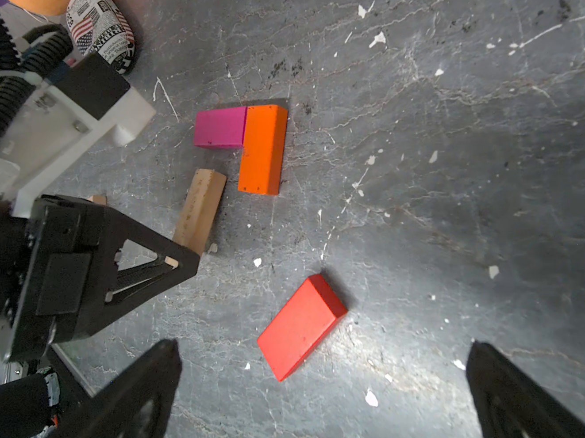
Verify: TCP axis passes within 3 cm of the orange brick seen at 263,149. no
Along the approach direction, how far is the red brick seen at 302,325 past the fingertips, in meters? ~0.065 m
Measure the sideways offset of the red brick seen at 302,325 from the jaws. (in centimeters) left 1.7 cm
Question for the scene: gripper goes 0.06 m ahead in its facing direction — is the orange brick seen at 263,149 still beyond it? yes
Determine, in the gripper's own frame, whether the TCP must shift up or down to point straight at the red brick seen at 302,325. down
